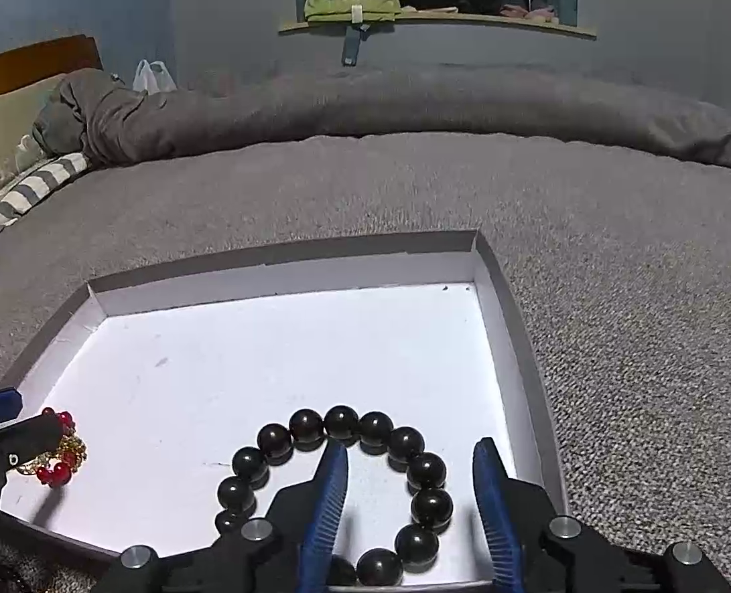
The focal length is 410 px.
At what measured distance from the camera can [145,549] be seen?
0.203 feet

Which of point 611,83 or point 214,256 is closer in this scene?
point 214,256

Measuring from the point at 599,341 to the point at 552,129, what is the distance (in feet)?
1.772

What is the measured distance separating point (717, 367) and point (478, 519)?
164 mm

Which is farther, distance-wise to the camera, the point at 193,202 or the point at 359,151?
the point at 359,151

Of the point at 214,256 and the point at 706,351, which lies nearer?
the point at 706,351

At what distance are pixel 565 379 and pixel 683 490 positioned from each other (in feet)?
0.261

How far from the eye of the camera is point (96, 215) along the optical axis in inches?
21.15

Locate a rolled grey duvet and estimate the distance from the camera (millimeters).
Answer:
[412,107], 642 millimeters

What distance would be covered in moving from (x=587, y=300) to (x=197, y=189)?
0.503m

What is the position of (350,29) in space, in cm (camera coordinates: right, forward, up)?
(-11.2, 176.3, 135.8)

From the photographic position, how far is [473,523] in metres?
0.123

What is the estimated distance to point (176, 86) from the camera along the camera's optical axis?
1958 millimetres

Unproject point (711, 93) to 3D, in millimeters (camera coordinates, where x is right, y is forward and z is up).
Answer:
(1853, 1478, 1251)

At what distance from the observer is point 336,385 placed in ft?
0.623

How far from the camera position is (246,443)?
16.7 cm

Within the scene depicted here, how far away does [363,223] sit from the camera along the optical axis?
1.160 feet

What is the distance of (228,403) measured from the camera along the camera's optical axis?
0.188 metres

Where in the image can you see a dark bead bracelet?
(345,488)
